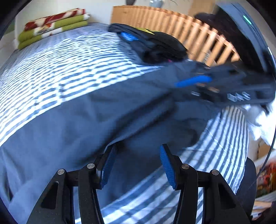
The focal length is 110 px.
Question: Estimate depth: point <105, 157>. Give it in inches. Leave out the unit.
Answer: 3

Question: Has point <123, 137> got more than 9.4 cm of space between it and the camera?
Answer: Yes.

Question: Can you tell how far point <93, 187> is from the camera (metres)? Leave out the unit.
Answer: 0.06

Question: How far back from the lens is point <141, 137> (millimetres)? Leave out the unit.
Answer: 147

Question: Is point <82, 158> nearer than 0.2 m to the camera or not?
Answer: Yes.

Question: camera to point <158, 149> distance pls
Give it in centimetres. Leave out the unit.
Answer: 14

